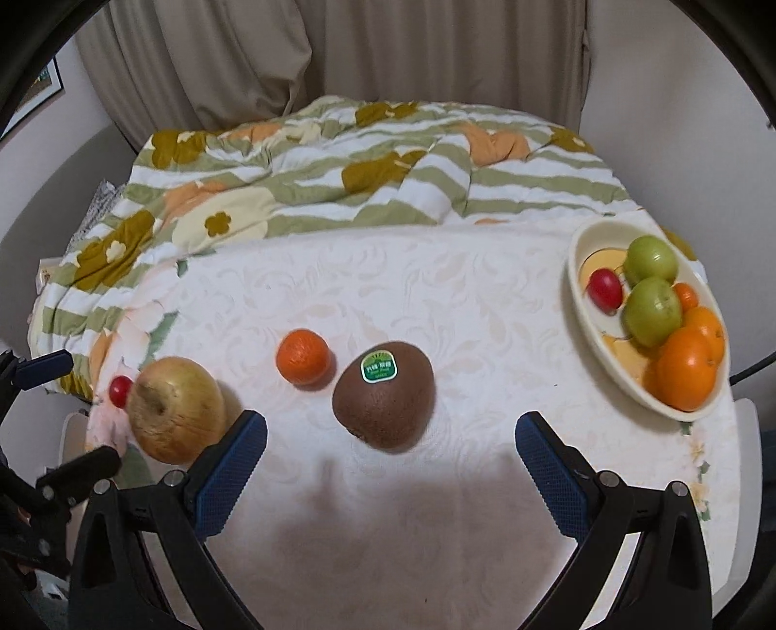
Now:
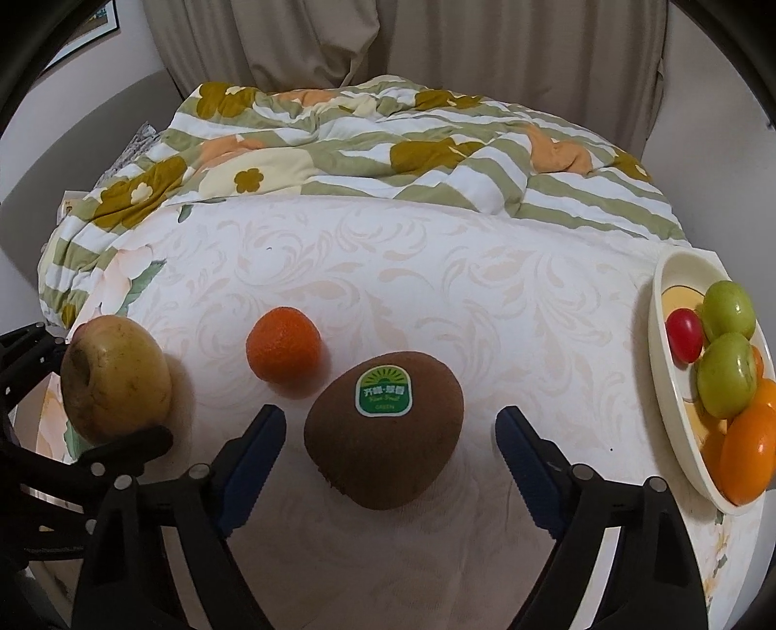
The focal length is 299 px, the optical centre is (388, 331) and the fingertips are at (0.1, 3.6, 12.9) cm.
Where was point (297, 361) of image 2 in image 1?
[315, 364]
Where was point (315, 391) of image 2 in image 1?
[330, 382]
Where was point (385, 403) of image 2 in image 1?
[380, 373]
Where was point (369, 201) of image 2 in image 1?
[337, 236]
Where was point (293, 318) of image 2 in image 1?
[307, 334]
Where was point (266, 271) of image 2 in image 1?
[271, 305]
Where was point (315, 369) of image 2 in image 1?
[327, 368]
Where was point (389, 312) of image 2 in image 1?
[371, 319]
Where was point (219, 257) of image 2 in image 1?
[227, 300]
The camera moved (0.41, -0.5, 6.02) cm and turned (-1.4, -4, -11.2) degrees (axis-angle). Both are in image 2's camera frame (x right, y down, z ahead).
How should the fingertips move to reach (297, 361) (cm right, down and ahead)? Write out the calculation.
Match in image 1: (315, 364)
Lens distortion: small
Without the rotation = (315, 364) rotated by (1.4, 4, 11.2) degrees = (333, 344)
Shift in x = 333 - 297 = 36 px
Pixels from centre = 333 - 388 = -55 px
Depth = (focal length × move right - pixels from centre × move ahead) / shift = (299 × 0.41 - (-55) × 6.02) / 36 = (122.59 - (-331.1)) / 36 = 453.69 / 36 = 12.6 cm
Right of the camera ≈ -4.0 cm
Down from the camera ≈ 1.3 cm
From the fingertips = (right, down, depth) - fingertips = (-4.0, 1.3, 12.6) - (0.1, 3.6, 12.9) = (-4.1, -2.3, -0.3) cm
Between the fingers? no
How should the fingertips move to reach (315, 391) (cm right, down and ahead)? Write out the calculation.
Match in image 1: (330, 382)
Lens distortion: small
Without the rotation = (330, 382) rotated by (1.4, 4, 11.2) degrees = (344, 364)
Shift in x = 344 - 315 = 29 px
Pixels from centre = 344 - 388 = -44 px
Depth = (focal length × move right - pixels from centre × move ahead) / shift = (299 × 0.41 - (-44) × 6.02) / 29 = (122.59 - (-264.88)) / 29 = 387.47 / 29 = 13.4 cm
Right of the camera ≈ -3.4 cm
Down from the camera ≈ 2.8 cm
From the fingertips = (right, down, depth) - fingertips = (-3.4, 2.8, 13.4) - (0.1, 3.6, 12.9) = (-3.5, -0.8, 0.5) cm
Between the fingers? maybe
